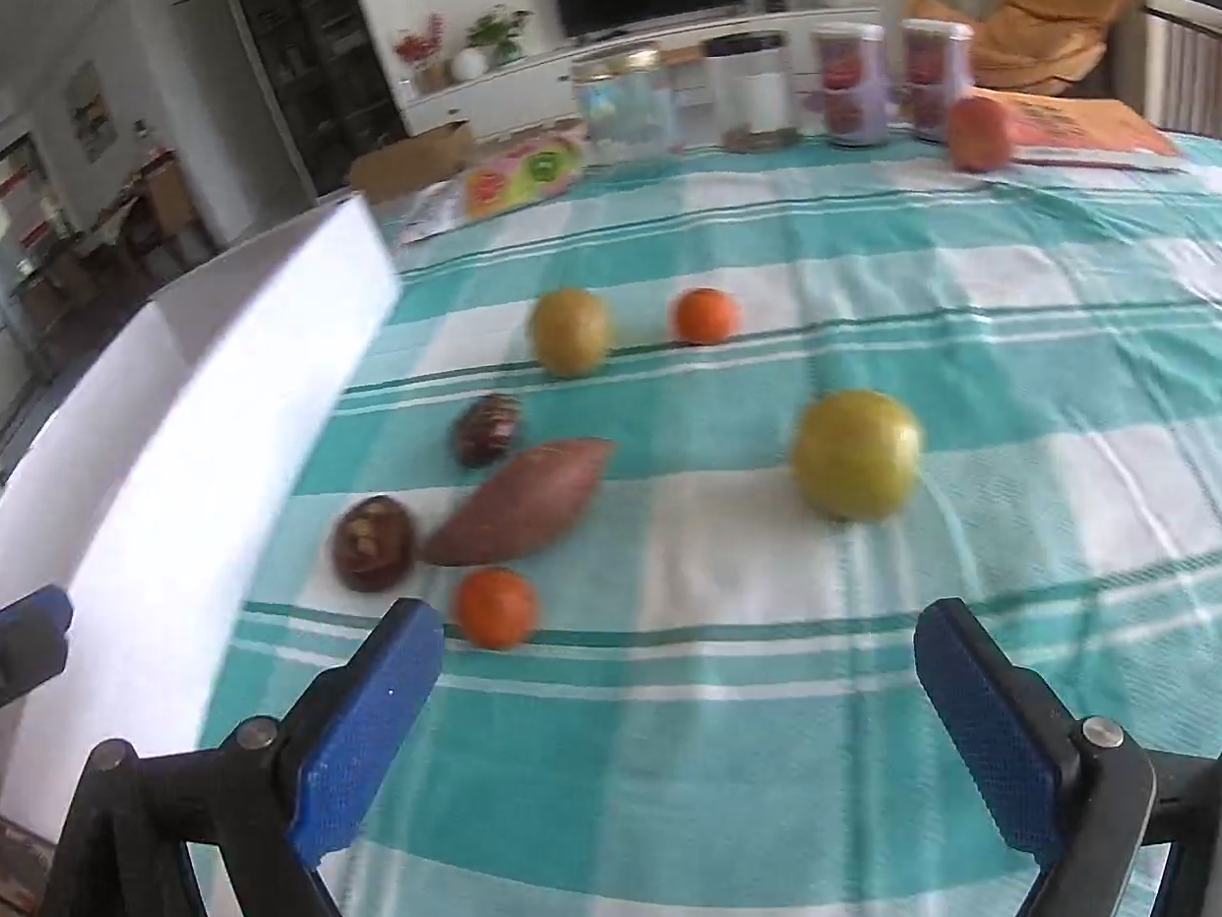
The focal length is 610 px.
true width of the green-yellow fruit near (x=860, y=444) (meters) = 0.047
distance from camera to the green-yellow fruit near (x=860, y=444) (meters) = 0.210
